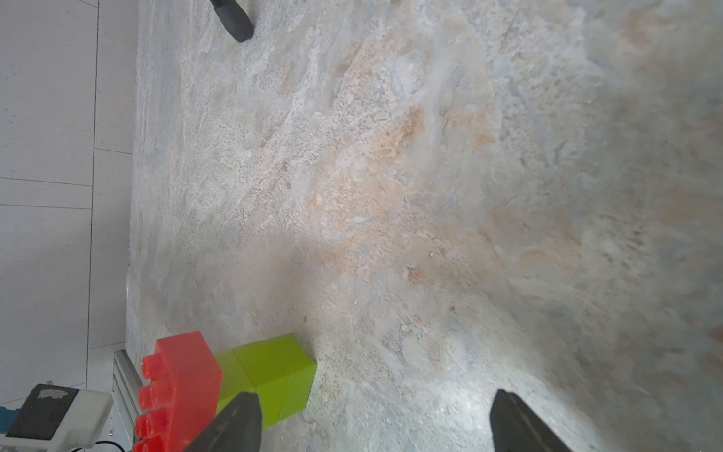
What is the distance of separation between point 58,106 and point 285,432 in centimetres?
62.9

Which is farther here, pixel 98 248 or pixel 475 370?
pixel 98 248

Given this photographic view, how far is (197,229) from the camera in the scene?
0.34m

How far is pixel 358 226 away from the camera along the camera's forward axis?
0.17 meters

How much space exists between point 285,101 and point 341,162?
74 mm

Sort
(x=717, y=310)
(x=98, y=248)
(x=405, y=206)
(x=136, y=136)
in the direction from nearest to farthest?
1. (x=717, y=310)
2. (x=405, y=206)
3. (x=136, y=136)
4. (x=98, y=248)

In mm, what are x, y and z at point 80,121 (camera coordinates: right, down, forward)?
(-475, -166, 555)

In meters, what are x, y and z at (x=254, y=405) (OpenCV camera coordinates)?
(-0.030, 0.047, 0.091)

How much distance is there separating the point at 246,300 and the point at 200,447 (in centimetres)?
19.4

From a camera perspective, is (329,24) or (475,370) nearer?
(475,370)

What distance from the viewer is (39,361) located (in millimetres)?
567

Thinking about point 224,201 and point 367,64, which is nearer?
point 367,64

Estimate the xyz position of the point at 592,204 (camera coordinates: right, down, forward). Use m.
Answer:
(0.071, -0.006, 0.095)

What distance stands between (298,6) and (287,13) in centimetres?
1.3

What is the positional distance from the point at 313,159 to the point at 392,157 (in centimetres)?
6.4

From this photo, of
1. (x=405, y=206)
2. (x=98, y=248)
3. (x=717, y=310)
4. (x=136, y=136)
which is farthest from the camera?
(x=98, y=248)

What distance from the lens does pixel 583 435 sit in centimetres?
9.6

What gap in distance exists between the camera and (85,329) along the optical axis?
602mm

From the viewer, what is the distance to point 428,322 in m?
0.14

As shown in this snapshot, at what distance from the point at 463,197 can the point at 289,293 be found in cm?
13.6

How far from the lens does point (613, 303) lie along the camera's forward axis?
91mm

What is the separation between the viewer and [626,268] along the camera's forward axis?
8.9 cm

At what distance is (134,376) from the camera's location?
1.741 ft
